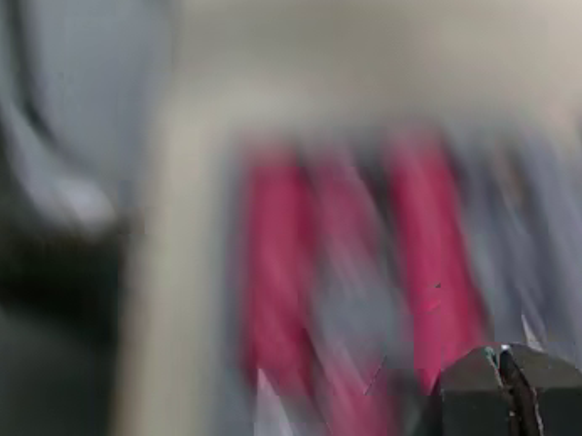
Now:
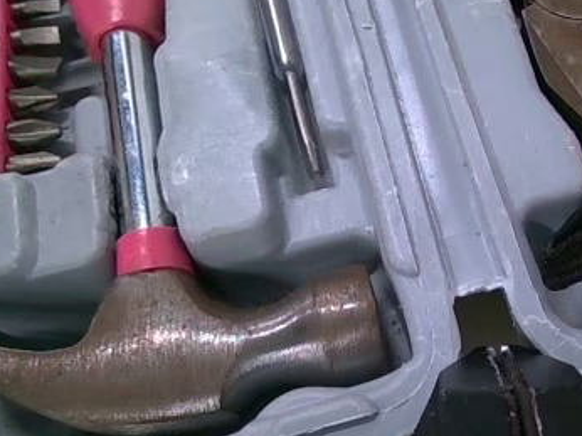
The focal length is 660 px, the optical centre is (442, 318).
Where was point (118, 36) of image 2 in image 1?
hidden
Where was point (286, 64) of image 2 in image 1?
out of view
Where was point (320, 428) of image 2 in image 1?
out of view
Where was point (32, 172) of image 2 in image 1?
out of view
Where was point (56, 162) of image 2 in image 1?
out of view
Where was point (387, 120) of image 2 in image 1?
out of view
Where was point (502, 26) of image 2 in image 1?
out of view
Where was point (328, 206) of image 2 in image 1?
out of view
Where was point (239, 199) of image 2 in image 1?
out of view
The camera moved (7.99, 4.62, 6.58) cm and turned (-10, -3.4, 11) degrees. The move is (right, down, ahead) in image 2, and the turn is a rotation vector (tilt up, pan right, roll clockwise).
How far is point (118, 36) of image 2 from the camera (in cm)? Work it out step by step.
Same point in image 1: hidden, so can't triangulate
Depth by eye ~ 12.8 cm
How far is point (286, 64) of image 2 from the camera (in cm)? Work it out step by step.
Same point in image 1: out of view, so can't triangulate
Depth by eye ~ 12.4 cm
